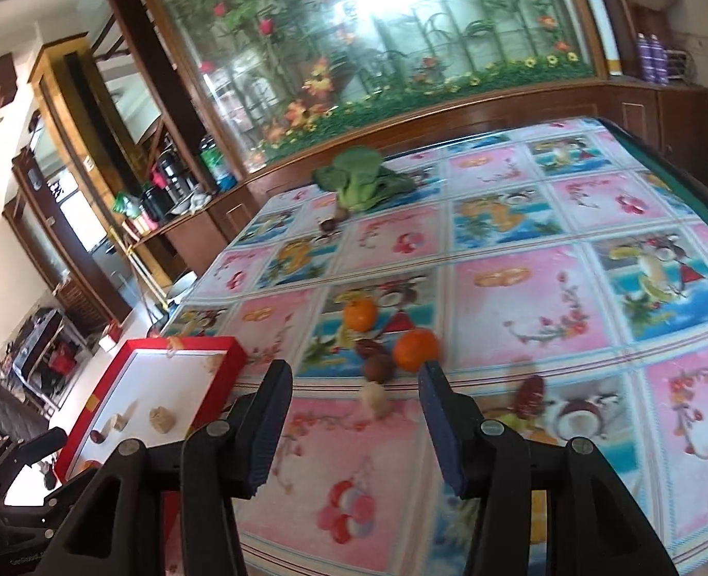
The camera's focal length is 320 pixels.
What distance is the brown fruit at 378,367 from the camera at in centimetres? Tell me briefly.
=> Maybe 22.3 cm.
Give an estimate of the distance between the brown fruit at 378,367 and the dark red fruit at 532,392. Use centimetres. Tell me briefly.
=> roughly 10.8 cm
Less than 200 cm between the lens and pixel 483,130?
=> Yes
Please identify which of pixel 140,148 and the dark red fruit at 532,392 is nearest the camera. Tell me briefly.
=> Should be the dark red fruit at 532,392.
